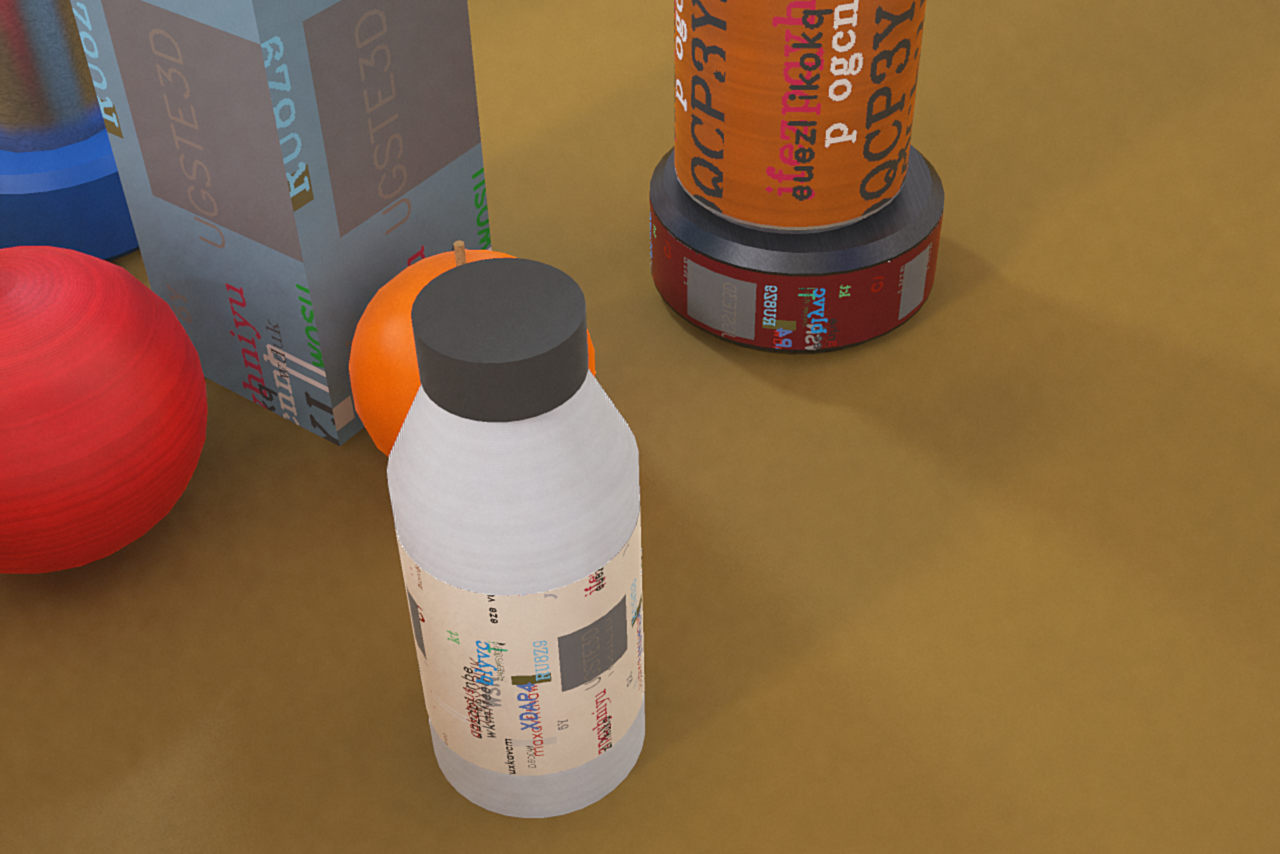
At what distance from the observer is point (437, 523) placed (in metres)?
0.273

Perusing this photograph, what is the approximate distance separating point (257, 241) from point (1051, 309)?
227 millimetres

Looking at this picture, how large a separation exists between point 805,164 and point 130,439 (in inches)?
7.17

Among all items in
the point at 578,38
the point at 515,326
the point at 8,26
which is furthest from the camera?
the point at 578,38

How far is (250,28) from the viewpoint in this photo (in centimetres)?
33.3

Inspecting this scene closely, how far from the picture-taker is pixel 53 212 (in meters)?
0.457

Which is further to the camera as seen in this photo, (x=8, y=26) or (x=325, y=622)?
(x=8, y=26)

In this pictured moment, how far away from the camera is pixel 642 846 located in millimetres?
319

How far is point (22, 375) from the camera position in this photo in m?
0.333

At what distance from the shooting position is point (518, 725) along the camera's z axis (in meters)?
0.303

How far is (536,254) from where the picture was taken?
478mm

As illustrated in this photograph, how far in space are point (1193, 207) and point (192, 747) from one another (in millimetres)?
344

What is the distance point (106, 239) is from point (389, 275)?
12.0 cm

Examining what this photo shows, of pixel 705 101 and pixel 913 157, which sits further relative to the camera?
pixel 913 157

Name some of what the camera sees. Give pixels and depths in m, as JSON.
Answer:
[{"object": "bottle", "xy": [520, 543], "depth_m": 0.271}]

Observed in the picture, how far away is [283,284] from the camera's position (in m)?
0.383

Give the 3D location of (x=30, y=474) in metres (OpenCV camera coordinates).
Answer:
(-0.132, 0.010, 0.335)

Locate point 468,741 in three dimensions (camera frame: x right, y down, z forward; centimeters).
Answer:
(-3.5, 6.4, 31.2)
